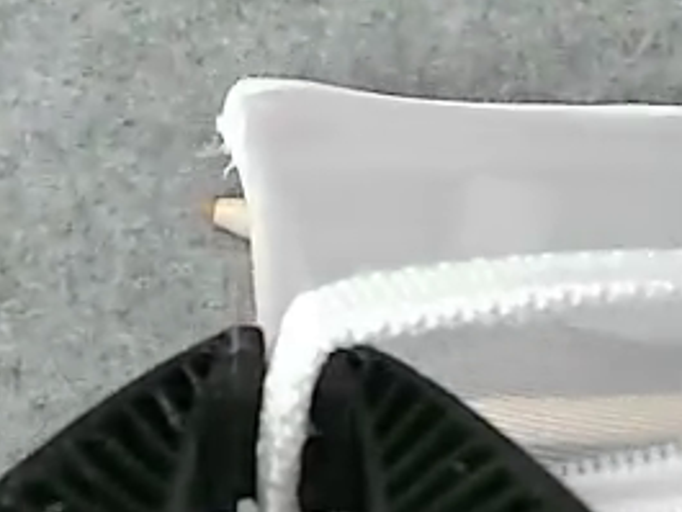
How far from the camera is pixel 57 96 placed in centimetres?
32.7

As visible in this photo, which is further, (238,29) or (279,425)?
(238,29)

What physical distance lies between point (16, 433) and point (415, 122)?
131 mm

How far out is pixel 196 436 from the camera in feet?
0.385

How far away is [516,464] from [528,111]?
21.5 centimetres

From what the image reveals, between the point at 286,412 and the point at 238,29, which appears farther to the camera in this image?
the point at 238,29

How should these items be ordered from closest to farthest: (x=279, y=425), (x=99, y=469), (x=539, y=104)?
(x=99, y=469) < (x=279, y=425) < (x=539, y=104)

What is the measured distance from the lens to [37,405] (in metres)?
0.305

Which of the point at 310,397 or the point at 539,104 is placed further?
the point at 539,104

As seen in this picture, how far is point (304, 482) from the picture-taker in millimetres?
132

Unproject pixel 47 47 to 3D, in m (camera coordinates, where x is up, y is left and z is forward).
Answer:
(0.059, 0.084, 0.331)

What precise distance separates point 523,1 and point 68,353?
0.158 m

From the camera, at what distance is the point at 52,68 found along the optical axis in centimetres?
32.9

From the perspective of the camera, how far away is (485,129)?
307 millimetres

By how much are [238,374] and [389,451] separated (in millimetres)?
23

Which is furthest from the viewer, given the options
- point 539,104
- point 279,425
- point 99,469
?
point 539,104

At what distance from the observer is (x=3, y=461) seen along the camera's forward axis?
0.988 feet

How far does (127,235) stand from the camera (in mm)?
315

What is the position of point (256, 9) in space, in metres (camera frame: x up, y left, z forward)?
(0.071, 0.024, 0.331)

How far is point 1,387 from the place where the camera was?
30.6 cm

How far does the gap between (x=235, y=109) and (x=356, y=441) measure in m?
0.207

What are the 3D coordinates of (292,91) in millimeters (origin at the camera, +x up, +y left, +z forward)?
(46, 14, 322)
